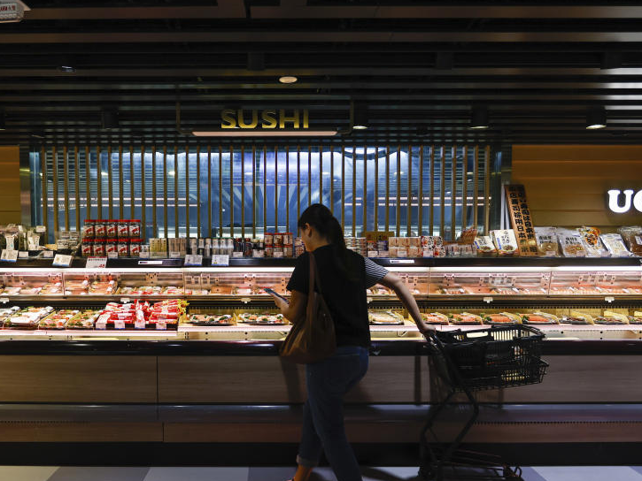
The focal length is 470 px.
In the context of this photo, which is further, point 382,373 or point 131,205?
point 131,205

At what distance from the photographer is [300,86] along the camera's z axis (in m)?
4.33

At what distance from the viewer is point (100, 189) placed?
683 cm

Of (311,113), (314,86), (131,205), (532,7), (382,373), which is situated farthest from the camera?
(131,205)

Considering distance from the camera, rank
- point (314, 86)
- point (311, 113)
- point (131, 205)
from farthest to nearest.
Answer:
1. point (131, 205)
2. point (311, 113)
3. point (314, 86)

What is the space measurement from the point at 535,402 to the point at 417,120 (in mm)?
3320

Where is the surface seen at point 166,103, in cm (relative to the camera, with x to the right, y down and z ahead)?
(-157, -139, 485)

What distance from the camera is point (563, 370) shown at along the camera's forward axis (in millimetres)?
3547

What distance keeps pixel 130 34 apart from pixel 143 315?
2.18 meters

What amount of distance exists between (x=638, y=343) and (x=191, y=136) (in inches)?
215

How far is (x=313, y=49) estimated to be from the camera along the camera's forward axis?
3609 mm

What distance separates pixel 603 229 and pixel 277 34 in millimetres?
5757

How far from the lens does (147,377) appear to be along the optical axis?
11.4 ft

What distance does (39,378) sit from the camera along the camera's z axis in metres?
3.46

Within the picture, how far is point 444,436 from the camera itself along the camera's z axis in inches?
138

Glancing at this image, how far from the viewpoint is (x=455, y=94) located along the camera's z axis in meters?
4.54

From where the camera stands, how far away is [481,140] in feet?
21.5

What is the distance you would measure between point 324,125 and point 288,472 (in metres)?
3.64

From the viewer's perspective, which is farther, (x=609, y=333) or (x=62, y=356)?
(x=609, y=333)

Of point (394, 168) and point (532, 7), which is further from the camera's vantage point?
point (394, 168)

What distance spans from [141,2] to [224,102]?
177cm

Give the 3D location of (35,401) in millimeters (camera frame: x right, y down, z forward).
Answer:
(-2127, 1207, 3471)

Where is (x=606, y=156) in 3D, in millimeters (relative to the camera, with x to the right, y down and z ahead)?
(4061, -1186, 6833)
